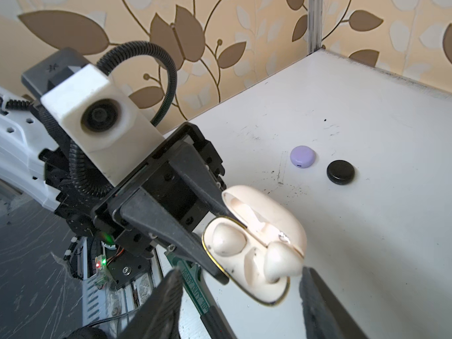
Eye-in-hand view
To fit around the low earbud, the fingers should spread 2 centimetres.
